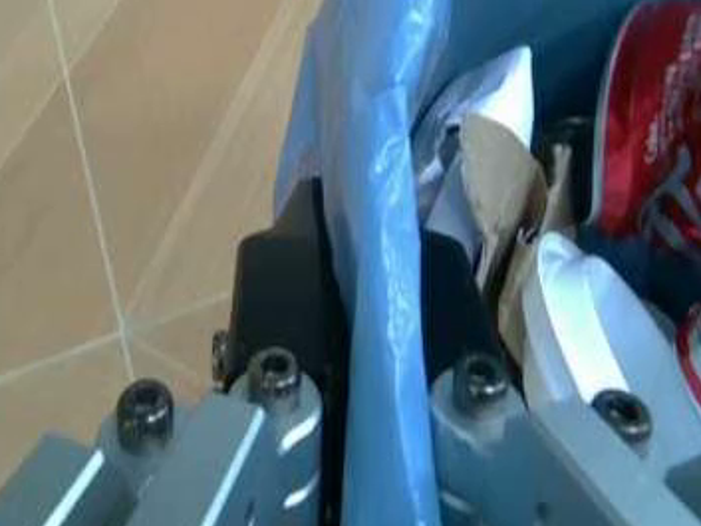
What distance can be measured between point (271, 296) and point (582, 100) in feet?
0.45

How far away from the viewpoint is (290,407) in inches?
3.79

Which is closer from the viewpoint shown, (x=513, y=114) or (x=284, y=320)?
(x=284, y=320)

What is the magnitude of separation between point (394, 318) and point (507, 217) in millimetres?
80

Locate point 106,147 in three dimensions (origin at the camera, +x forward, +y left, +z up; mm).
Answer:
(517, 204, 72)

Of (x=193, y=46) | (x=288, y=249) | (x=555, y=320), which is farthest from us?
(x=193, y=46)

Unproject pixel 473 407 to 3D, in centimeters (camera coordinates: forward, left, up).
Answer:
(9.6, -1.8, -1.6)

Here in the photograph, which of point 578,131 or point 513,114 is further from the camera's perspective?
point 578,131

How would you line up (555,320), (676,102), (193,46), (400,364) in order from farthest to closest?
(193,46) > (676,102) > (555,320) > (400,364)

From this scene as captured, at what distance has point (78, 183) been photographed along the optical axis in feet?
1.63

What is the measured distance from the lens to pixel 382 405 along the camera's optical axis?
3.74 inches

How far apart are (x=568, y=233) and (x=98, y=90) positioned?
465mm

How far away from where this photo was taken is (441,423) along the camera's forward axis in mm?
97

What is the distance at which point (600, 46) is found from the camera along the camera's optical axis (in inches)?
7.86

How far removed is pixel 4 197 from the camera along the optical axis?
1.569 ft

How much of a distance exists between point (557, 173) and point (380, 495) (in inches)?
4.57

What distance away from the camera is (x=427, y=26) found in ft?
0.38

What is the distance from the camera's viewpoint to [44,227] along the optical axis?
47.5 centimetres

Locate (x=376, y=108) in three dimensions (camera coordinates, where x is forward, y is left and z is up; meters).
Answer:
(0.107, -0.004, 0.019)

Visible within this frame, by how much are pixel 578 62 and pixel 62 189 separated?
418 mm

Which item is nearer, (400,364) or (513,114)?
(400,364)

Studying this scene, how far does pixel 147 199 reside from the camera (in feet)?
1.66

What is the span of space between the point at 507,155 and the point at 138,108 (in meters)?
0.44
